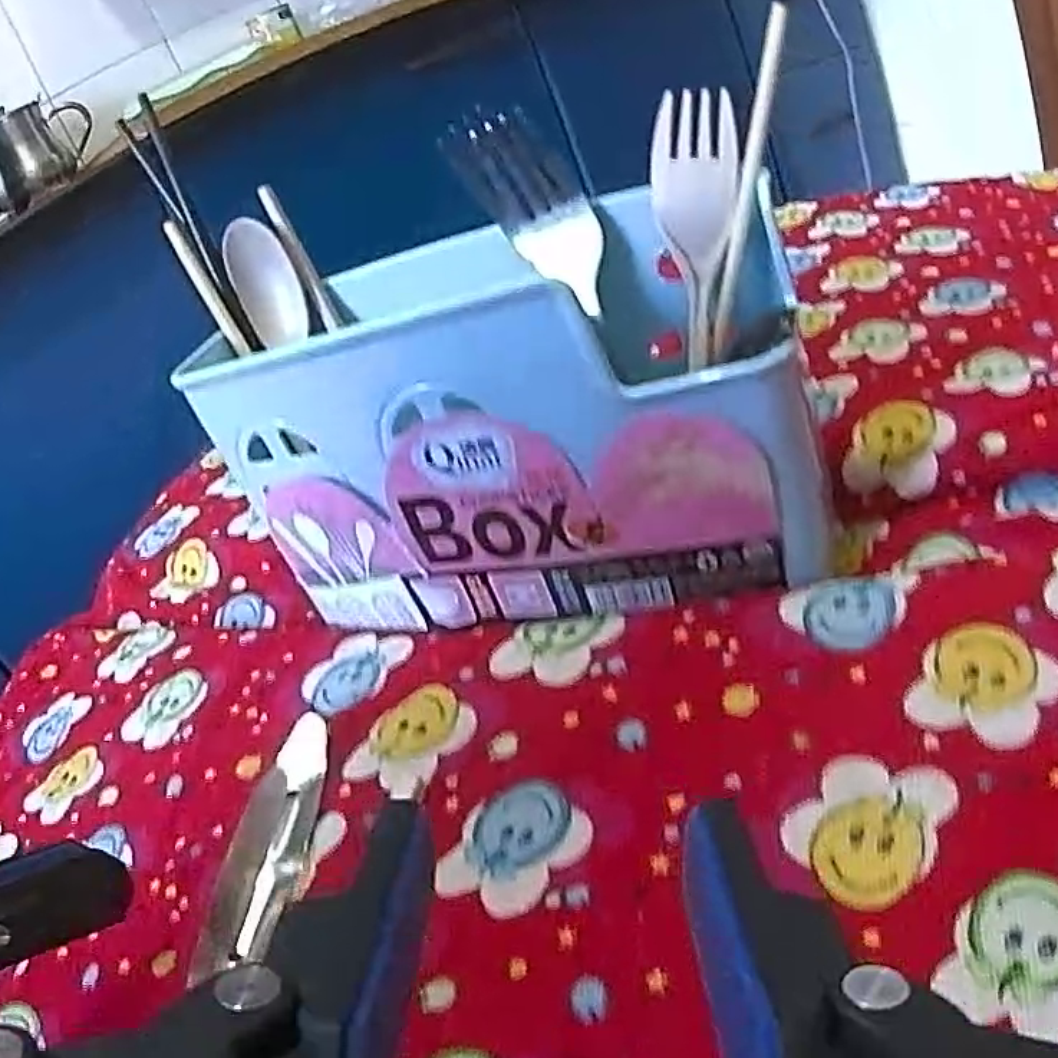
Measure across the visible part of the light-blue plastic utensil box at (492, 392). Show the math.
Real size ~ 12.8 cm
Endpoints: (465, 232), (531, 619)
Apparent size = sqrt((531 - 465)**2 + (619 - 232)**2) = 393 px
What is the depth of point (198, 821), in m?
0.27
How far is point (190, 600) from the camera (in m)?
0.39
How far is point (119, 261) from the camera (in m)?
0.70
